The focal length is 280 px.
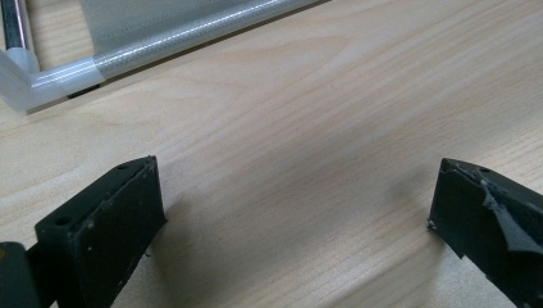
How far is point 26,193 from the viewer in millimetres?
105

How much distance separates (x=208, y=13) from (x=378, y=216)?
0.120 metres

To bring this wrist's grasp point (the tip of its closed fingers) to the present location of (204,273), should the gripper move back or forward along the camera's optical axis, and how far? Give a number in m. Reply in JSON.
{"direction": "back", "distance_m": 0.021}

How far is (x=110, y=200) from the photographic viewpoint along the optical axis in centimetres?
6.4

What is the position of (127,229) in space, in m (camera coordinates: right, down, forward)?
(-0.037, 0.019, 0.070)

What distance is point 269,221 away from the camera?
0.101 metres

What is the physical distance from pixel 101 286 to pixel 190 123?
7.0 cm

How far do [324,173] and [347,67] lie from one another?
56mm

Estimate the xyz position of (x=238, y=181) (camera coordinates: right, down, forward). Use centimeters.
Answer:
(-1.3, 1.0, 10.7)

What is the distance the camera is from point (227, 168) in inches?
4.30

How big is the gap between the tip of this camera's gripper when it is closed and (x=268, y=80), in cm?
4.5

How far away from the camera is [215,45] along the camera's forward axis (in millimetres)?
136

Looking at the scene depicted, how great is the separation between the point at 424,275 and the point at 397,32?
0.114 metres

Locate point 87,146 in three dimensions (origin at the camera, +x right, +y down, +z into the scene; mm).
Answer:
(-75, -3, 113)

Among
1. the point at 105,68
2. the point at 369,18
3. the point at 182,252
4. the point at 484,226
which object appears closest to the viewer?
the point at 484,226

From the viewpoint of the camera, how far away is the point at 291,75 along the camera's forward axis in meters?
0.129

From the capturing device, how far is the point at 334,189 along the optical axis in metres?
0.106

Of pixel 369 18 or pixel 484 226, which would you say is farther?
pixel 369 18

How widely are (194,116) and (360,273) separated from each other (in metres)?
0.089

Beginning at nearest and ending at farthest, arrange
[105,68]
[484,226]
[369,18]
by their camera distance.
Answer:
1. [484,226]
2. [105,68]
3. [369,18]

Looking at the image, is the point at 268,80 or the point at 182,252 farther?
the point at 268,80

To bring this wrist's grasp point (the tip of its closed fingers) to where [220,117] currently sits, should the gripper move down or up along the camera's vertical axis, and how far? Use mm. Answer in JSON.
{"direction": "up", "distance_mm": 23}

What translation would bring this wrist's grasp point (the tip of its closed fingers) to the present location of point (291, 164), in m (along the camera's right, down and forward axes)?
(-0.002, -0.003, -0.003)

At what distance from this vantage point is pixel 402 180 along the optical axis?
0.352ft

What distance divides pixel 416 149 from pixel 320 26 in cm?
7.8

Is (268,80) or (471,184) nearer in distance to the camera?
(471,184)

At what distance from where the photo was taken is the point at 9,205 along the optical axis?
0.103 meters
